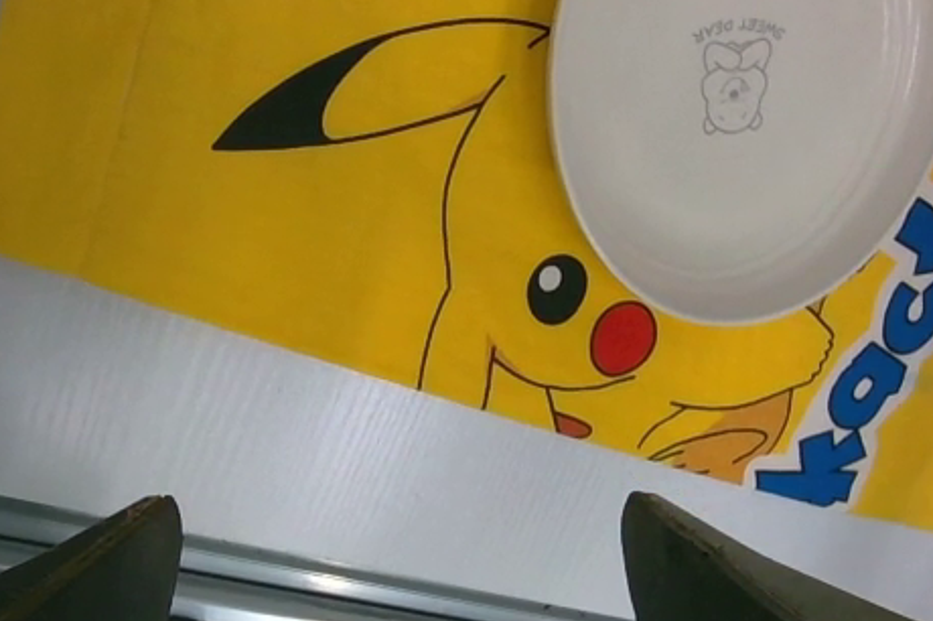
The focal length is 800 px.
Input: Suppose a robot drags the yellow placemat at pixel (268, 132) a little to the right. Relative to the image, is that toward the centre or away from the centre?
Output: toward the centre
Input: Compared with panning left, does panning the camera right carry more or less chance of the round white plate at pixel (755, 78) blocking the middle of the view?
Output: more
Input: Would cropping away the right half of this picture keep the round white plate at pixel (755, 78) in view?
Output: no
